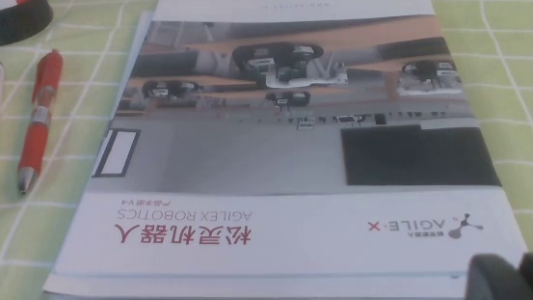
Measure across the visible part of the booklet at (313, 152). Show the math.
Physical size ≈ 21.0 cm
Edge pixels: (97, 159), (486, 148)
Size in pixels = √((486 − 97)² + (159 − 148)²) = 389 px
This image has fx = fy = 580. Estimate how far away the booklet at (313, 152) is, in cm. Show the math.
Distance = focal length × physical size / size in pixels = 580 × 21.0 / 389 = 31.3 cm
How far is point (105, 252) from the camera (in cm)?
26.7
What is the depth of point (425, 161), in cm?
31.2
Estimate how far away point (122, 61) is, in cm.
40.9
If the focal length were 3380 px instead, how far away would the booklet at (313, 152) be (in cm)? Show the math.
Distance = focal length × physical size / size in pixels = 3380 × 21.0 / 389 = 182.5 cm
